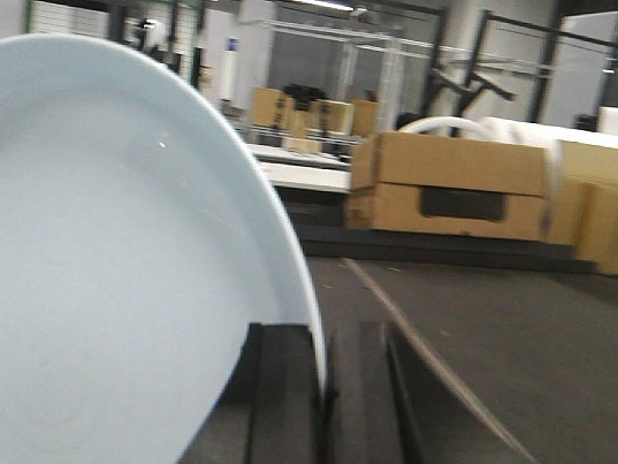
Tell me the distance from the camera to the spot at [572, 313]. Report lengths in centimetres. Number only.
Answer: 121.0
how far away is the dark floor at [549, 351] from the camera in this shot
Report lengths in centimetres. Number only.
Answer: 99.3
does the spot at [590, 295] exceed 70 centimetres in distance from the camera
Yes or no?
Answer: Yes
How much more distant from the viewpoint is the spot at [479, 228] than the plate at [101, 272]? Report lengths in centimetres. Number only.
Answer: 125.3
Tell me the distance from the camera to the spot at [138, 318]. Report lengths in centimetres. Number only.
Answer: 15.8
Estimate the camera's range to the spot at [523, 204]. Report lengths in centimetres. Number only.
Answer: 142.3
